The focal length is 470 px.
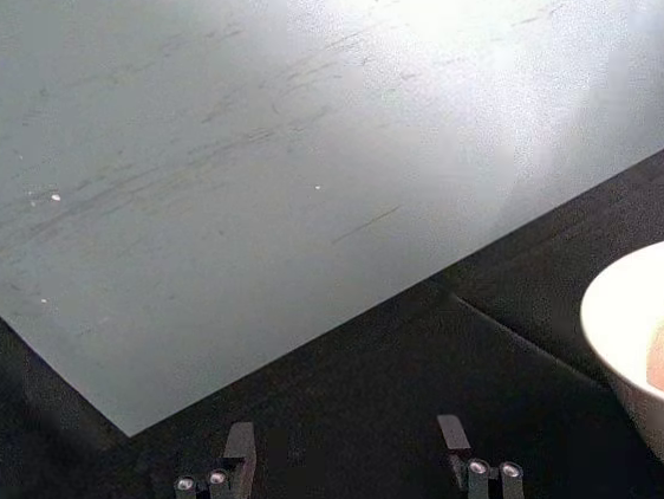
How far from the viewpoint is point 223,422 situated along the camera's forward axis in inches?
14.79

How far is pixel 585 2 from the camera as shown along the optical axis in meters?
0.760

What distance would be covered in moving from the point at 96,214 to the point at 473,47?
604 millimetres

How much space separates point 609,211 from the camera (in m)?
0.440

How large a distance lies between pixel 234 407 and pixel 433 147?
52.5 cm

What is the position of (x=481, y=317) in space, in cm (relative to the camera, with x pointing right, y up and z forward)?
(12.0, -5.5, 37.4)

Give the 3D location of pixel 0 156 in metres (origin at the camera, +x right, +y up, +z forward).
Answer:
(-0.405, 0.113, 0.559)

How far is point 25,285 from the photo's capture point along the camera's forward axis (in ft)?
1.995

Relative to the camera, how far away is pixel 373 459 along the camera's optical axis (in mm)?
297

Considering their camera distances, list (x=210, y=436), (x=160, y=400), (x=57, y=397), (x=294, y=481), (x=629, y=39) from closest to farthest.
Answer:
(x=294, y=481) < (x=210, y=436) < (x=57, y=397) < (x=160, y=400) < (x=629, y=39)

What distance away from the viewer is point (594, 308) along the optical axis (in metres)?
0.234

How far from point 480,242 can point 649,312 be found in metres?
0.590

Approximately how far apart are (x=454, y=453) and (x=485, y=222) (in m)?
0.713

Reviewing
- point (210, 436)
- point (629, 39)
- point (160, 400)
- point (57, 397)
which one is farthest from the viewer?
point (629, 39)

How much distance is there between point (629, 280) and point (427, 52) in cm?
54.3

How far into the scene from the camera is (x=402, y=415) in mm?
320

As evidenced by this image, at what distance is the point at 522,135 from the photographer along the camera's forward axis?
31.39 inches

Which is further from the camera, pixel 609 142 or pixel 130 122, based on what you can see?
pixel 609 142

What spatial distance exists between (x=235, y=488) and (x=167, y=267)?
558 millimetres

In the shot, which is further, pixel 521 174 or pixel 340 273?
pixel 521 174

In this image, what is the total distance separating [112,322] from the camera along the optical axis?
2.163 ft

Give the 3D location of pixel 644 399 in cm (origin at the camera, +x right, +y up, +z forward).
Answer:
(12.4, -5.9, 18.4)

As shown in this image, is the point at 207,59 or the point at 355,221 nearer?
the point at 207,59
